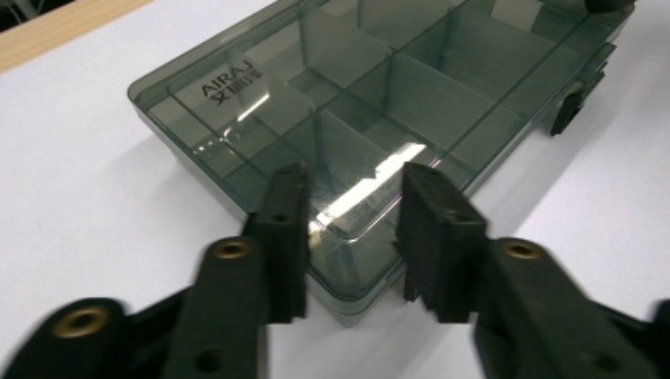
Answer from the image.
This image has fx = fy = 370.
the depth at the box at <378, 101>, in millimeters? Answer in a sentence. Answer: From the viewpoint of this photo, the box at <378, 101> is 184 millimeters away.
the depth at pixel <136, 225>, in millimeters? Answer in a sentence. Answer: From the viewpoint of this photo, pixel <136, 225> is 173 millimeters away.
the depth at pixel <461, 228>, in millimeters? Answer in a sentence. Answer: From the viewpoint of this photo, pixel <461, 228> is 74 millimeters away.
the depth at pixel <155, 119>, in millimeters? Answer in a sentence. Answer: From the viewpoint of this photo, pixel <155, 119> is 152 millimeters away.
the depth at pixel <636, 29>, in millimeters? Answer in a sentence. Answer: From the viewpoint of this photo, pixel <636, 29> is 238 millimeters away.
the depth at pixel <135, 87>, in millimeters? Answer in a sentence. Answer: From the viewpoint of this photo, pixel <135, 87> is 161 millimeters away.
